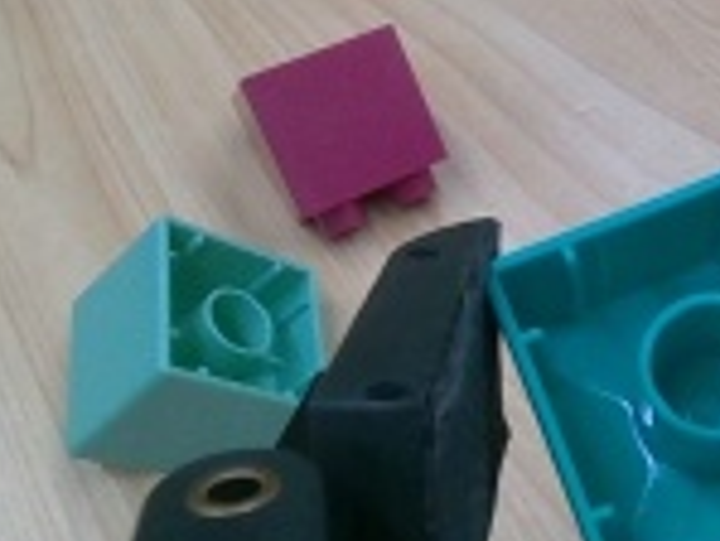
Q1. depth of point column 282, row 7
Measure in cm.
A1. It's 26.3 cm away.

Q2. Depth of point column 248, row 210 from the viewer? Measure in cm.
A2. The depth is 22.7 cm.

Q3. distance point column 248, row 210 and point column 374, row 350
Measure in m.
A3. About 0.149 m, straight-line.

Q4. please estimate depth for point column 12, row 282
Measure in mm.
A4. Roughly 225 mm from the viewpoint.

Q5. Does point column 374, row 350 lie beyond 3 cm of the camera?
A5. Yes.

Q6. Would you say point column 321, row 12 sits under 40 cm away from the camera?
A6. Yes.

